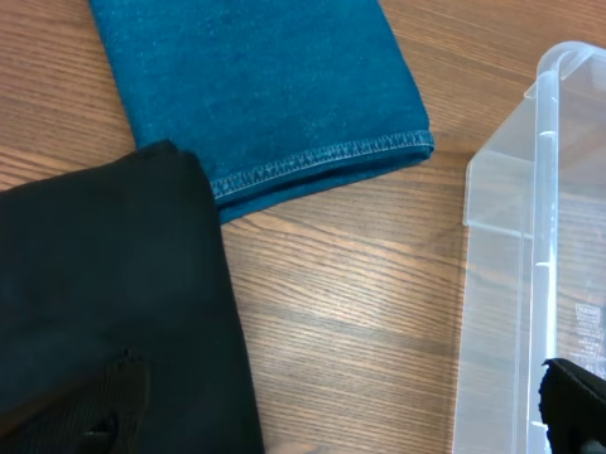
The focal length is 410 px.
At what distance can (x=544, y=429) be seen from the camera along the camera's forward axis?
0.185 meters

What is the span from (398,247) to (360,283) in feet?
0.149

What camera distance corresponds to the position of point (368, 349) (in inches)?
12.43

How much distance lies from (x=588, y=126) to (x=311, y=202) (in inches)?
8.97

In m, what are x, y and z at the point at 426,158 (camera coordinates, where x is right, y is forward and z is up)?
(0.107, 0.347, 0.060)

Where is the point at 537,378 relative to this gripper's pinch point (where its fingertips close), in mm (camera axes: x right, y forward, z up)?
(108, 98, -42)

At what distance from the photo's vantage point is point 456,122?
38.0cm

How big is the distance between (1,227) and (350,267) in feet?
0.780

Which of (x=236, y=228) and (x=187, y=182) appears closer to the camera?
(x=187, y=182)

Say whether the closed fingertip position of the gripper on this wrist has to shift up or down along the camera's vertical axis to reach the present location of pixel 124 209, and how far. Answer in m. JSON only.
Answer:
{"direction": "up", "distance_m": 0.044}

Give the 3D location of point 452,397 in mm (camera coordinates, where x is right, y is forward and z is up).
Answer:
(118, 312, -135)

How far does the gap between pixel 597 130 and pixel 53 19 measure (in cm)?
45.5

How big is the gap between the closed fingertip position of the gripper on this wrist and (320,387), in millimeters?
227

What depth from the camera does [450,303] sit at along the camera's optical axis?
332 millimetres

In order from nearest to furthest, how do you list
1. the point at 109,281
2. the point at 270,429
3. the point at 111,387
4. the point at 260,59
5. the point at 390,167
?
the point at 111,387, the point at 109,281, the point at 270,429, the point at 260,59, the point at 390,167

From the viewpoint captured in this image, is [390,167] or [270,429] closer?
[270,429]

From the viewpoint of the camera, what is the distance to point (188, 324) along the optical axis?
259 mm

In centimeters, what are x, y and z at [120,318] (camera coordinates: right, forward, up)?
(-10.8, 25.5, -5.5)

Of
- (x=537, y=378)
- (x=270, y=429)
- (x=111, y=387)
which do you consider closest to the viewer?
(x=111, y=387)

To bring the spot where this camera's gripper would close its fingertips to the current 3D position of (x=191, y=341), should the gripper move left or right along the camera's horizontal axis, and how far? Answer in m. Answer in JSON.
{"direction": "left", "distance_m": 0.076}

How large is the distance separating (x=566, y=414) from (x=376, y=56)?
302mm

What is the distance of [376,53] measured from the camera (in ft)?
1.065

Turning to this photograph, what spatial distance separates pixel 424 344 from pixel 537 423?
0.441ft

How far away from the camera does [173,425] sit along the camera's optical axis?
248 millimetres

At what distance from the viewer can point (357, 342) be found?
12.47 inches

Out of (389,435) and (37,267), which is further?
(389,435)

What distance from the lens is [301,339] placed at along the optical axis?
0.313 meters
